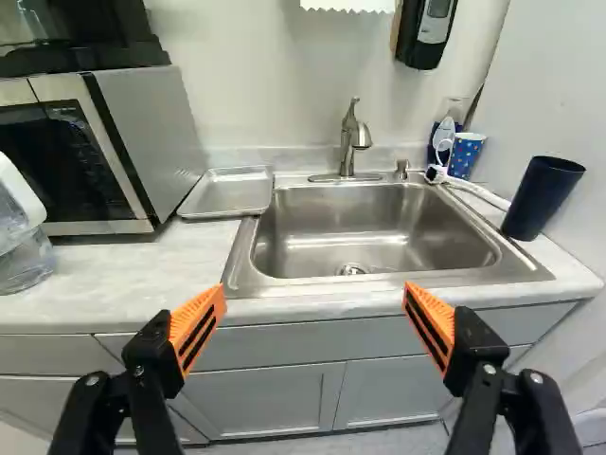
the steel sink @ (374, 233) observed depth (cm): 83
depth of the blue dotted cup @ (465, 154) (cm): 69
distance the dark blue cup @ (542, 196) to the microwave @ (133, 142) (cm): 80
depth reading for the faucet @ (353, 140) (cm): 52
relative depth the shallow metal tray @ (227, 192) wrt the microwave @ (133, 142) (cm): 27
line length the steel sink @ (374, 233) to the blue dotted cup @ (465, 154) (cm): 37
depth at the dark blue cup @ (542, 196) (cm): 44
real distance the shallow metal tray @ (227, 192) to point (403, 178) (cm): 59
